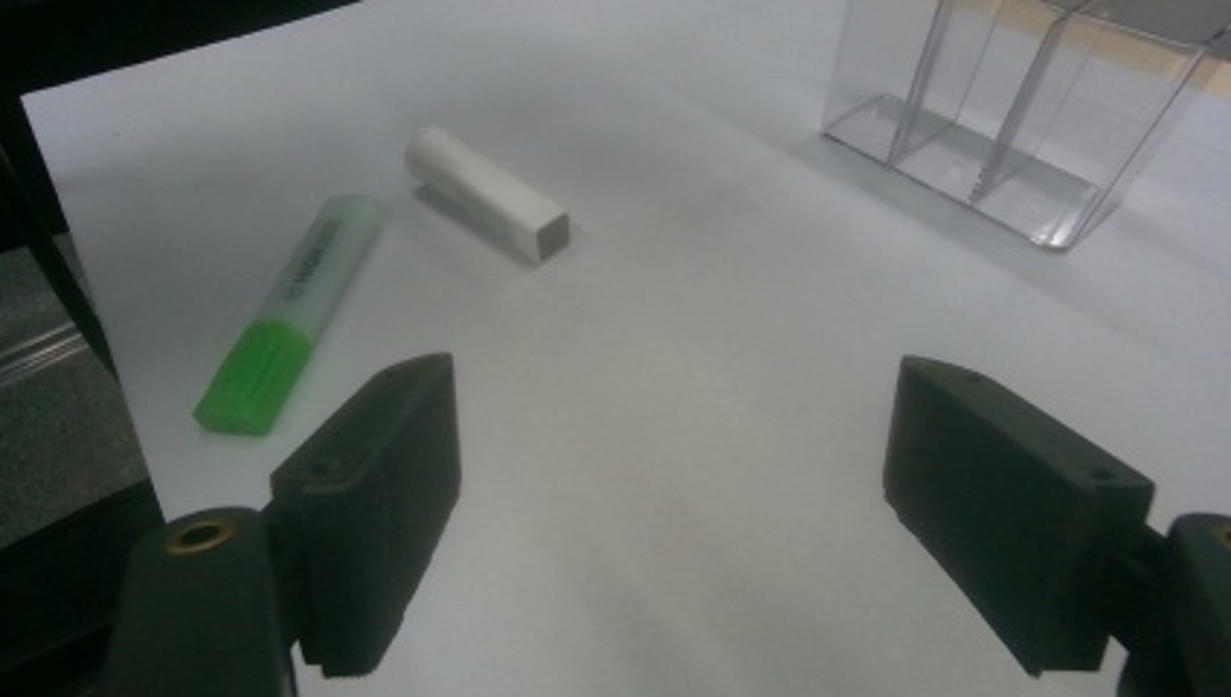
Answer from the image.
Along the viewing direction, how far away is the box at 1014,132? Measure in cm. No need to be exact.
24cm.
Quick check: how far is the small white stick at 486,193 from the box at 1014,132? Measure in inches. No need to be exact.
8in.
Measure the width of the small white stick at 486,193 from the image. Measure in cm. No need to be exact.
3cm.
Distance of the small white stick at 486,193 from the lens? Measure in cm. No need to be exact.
27cm.
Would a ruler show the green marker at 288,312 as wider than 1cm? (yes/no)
Yes.
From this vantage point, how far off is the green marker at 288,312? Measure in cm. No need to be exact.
24cm.
